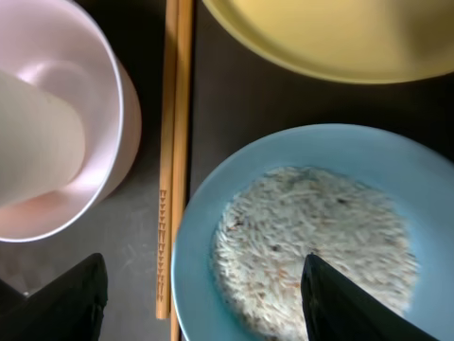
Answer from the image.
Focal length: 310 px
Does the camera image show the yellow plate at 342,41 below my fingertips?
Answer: No.
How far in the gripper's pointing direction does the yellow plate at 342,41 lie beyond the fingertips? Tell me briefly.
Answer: To be level with the yellow plate at 342,41, the gripper must still advance 9.1 centimeters.
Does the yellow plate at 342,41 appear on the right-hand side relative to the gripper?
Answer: Yes
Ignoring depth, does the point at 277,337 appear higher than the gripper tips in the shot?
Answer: No.
